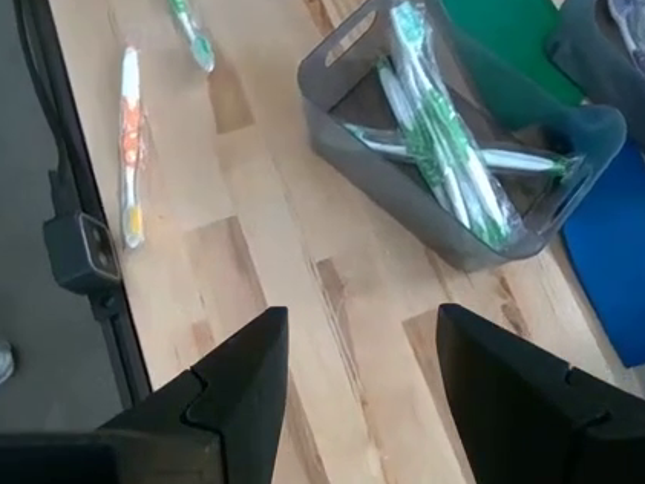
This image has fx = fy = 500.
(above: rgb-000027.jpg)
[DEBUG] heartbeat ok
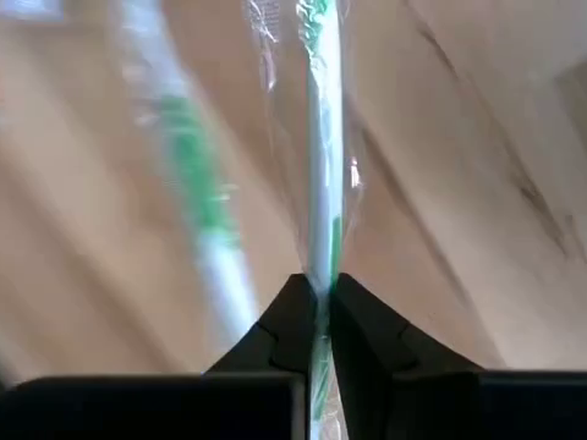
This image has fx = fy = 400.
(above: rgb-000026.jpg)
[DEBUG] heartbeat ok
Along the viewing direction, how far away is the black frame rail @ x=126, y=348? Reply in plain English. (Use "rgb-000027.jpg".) 0.357 m.
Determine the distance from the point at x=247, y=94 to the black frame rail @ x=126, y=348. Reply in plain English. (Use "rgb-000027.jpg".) Roughly 0.222 m.
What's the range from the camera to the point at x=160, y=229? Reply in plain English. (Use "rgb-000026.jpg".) About 0.172 m from the camera.
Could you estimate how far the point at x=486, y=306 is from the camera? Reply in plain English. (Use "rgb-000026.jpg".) I'd estimate 0.157 m.
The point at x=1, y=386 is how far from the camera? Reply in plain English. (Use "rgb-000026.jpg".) About 0.224 m.
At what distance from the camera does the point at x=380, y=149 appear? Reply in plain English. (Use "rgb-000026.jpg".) About 0.145 m.
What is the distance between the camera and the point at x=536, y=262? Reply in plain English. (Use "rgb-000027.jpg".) Somewhere near 0.386 m.
